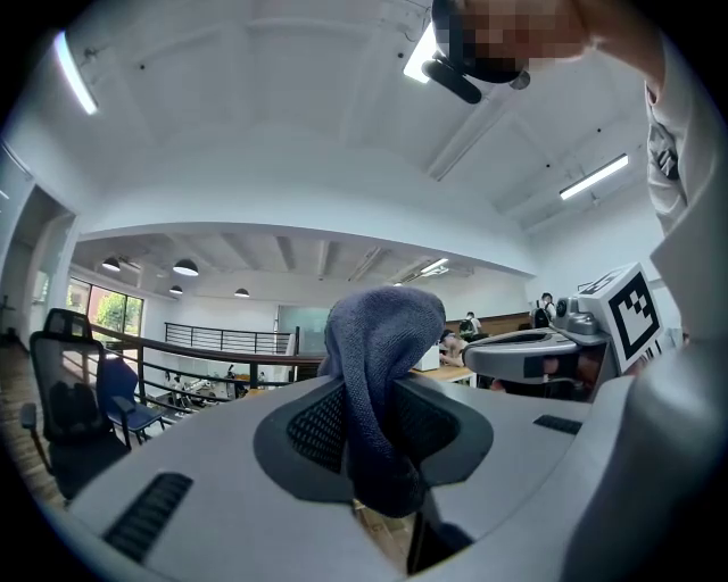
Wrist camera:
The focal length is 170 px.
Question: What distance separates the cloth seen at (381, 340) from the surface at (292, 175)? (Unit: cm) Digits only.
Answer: 216

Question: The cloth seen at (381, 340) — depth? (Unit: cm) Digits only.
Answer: 9

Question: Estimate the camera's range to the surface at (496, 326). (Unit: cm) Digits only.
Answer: 387

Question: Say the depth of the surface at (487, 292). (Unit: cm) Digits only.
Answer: 422

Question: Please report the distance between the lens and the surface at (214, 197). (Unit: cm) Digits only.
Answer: 129

